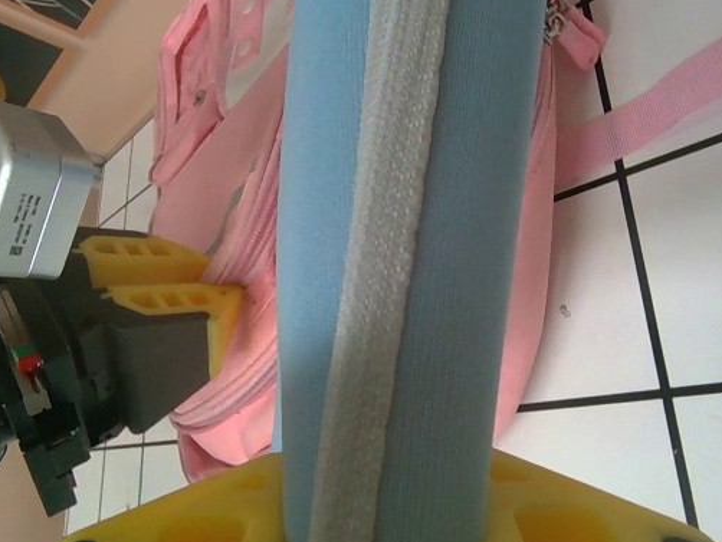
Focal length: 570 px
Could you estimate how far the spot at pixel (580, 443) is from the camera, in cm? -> 25.3 centimeters
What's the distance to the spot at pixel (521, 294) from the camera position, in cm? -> 26.1 centimeters
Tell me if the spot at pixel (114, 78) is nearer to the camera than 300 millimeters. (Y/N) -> N
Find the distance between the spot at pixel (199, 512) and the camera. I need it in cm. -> 7.1 centimeters
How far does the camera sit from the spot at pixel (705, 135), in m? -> 0.239 meters
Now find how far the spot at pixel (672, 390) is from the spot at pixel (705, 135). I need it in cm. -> 10.8 centimeters
